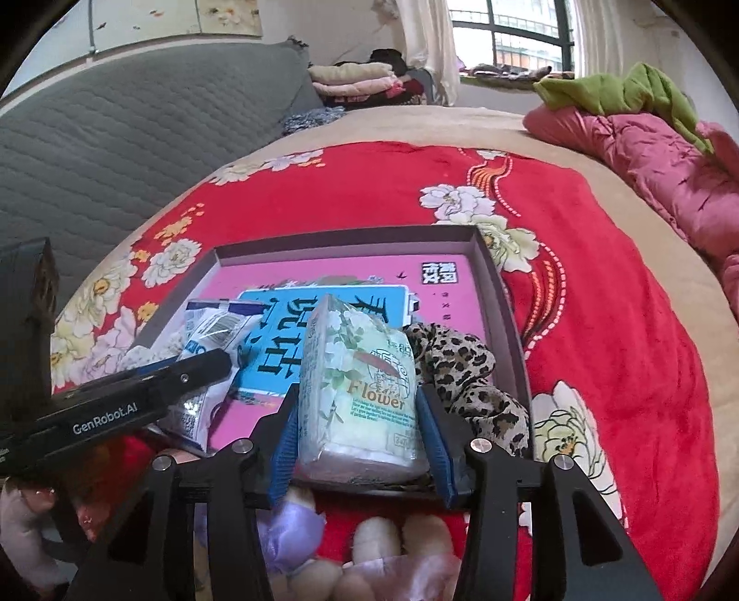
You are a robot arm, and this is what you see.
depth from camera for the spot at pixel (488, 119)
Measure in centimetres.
It's roughly 88.7 cm from the lens.
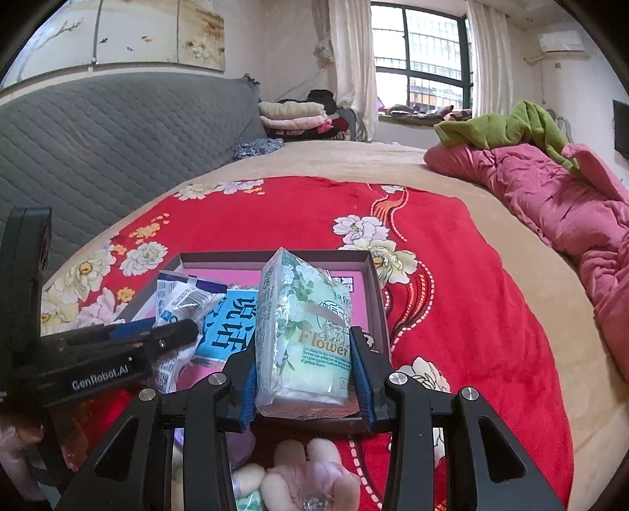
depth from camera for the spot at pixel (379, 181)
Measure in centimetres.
It's roughly 69.4 cm from the lens.
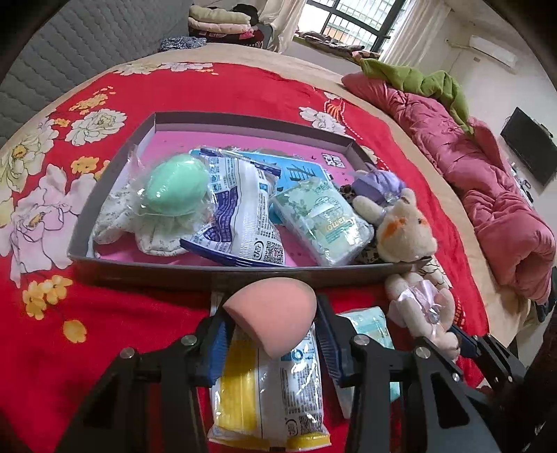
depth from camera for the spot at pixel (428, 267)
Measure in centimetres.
It's roughly 19.6 cm from the lens.
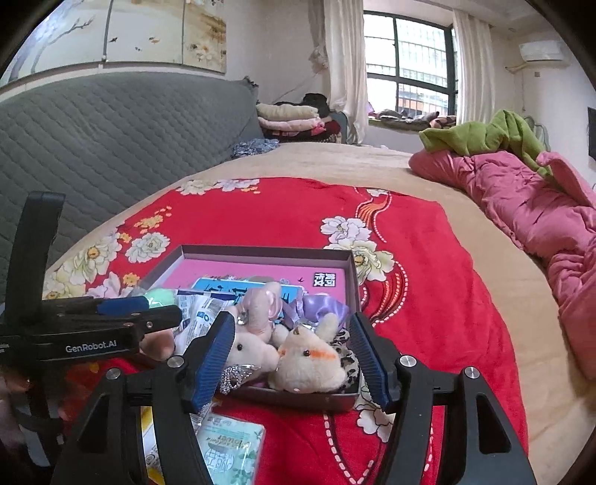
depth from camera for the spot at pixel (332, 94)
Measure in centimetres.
It's roughly 207.1 cm from the lens.
